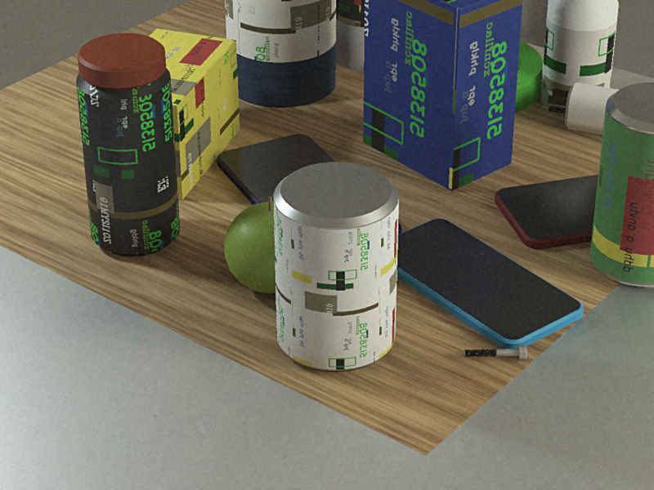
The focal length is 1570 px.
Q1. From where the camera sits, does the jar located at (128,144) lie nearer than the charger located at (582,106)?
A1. yes

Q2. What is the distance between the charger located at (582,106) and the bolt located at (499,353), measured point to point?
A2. approximately 11.9 in

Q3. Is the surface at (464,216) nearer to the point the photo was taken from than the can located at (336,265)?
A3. no

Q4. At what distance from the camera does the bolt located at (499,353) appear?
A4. approximately 37.9 in

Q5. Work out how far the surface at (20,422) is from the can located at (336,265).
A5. approximately 8.1 in

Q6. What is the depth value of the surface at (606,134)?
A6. approximately 39.3 in

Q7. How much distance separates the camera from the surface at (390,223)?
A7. approximately 36.1 in

